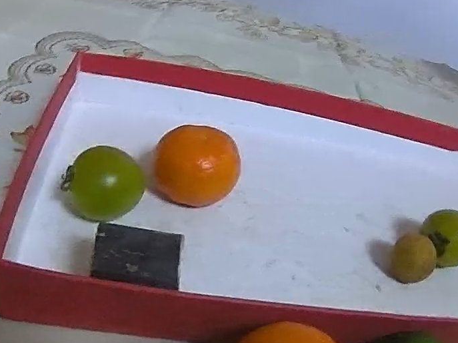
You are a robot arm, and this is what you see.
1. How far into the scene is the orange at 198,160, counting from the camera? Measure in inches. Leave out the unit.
9.2
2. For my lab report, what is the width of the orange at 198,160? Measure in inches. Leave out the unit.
1.7
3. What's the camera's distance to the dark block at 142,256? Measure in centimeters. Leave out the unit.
17.1
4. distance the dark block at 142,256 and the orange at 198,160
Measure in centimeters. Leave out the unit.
7.6
